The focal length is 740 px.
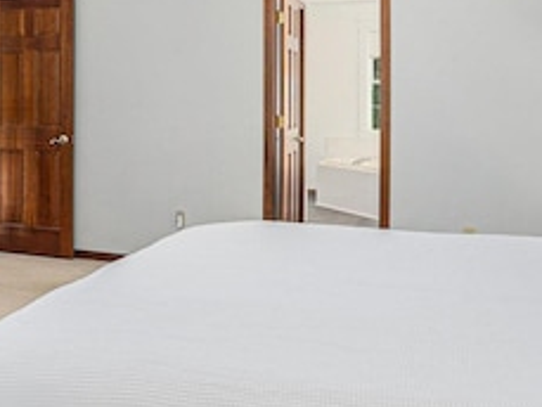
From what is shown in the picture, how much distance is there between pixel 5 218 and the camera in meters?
5.73

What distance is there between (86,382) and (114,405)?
0.09 m

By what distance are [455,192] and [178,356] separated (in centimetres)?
373

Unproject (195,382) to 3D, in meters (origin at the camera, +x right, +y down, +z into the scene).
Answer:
(-0.16, 0.35, 1.54)

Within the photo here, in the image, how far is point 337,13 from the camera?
9033 millimetres

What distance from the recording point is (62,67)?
5.43 m

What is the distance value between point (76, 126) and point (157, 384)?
170 inches

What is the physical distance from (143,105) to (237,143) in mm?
781

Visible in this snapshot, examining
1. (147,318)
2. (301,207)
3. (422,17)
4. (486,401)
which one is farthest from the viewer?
(301,207)

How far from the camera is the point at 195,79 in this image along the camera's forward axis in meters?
5.33

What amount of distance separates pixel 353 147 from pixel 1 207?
4670 millimetres

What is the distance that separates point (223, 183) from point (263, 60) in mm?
938

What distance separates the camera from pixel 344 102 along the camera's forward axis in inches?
363

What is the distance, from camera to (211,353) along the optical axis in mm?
1655

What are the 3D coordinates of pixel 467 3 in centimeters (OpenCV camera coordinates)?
(125, -131, 489)

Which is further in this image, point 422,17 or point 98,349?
point 422,17

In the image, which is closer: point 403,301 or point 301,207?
point 403,301

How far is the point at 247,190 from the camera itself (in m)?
5.36

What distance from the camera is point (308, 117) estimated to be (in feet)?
30.5

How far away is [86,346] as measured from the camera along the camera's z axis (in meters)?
1.66

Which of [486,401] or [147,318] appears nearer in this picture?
[486,401]

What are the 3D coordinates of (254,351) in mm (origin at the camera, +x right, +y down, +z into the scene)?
(-46, 314, 1679)

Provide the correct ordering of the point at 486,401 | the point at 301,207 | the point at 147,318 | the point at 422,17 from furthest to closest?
the point at 301,207 → the point at 422,17 → the point at 147,318 → the point at 486,401
